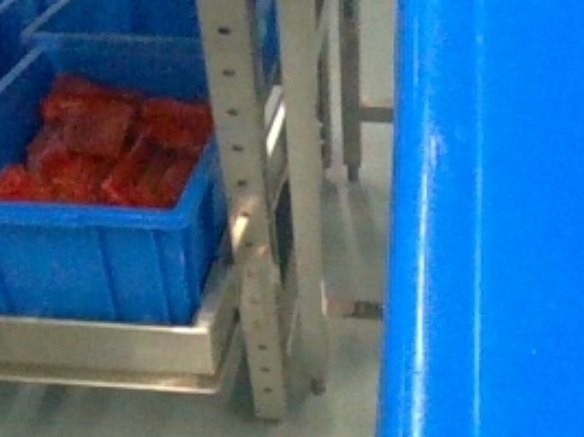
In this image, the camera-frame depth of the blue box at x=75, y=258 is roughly 1077 millimetres.
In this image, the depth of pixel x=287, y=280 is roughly 1287 millimetres.
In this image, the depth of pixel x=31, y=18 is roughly 1736 millimetres.
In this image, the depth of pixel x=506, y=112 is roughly 78 millimetres.
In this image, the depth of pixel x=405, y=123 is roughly 85 millimetres.
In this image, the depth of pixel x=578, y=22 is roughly 80 millimetres.
